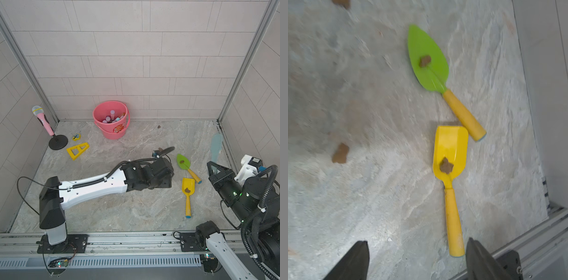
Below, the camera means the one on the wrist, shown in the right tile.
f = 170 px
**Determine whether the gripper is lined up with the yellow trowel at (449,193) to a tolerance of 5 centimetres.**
no

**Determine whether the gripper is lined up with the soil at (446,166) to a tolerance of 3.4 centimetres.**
no

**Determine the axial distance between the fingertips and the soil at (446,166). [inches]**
around 7.1 inches

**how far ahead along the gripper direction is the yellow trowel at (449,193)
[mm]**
around 163 millimetres

